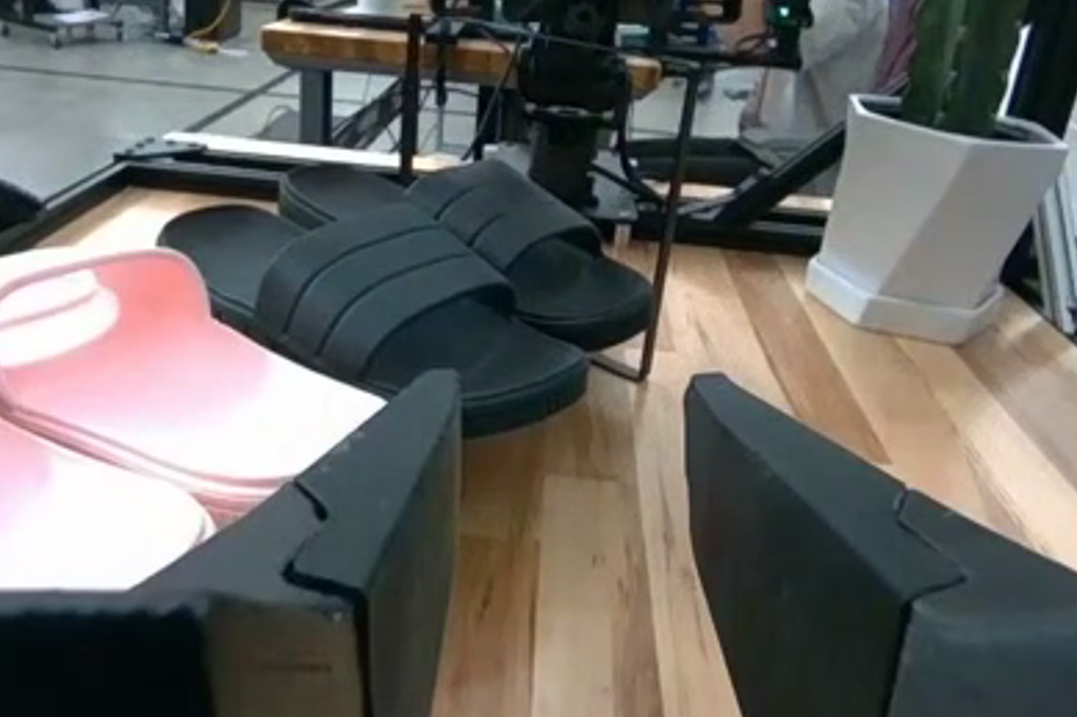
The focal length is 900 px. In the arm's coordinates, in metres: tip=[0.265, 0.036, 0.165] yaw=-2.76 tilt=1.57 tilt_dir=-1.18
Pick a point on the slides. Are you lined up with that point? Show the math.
Slides: pixel (29, 408)
Where the gripper would land, going straight down: below the picture
Gap right in the picture ≈ -0.160 m
Gap up in the picture ≈ 0.161 m
Picture right, in the arm's axes = (cos(yaw), sin(yaw)) = (cos(-2.76), sin(-2.76)) = (-0.928, -0.372)
Picture up, in the arm's axes = (-sin(yaw), cos(yaw)) = (0.372, -0.928)
Move = gap right * picture right + gap up * picture up = -0.160 * (-0.928, -0.372) + 0.161 * (0.372, -0.928) = (0.208, -0.090) m
Goal = tip + move = (0.265, 0.036) + (0.208, -0.090) = (0.473, -0.054) m
Distance to move = sqrt(0.208^2 + (-0.090)^2) = 0.227 m
Lined up (within 0.02 m)? 0.227 >= 0.02, so no
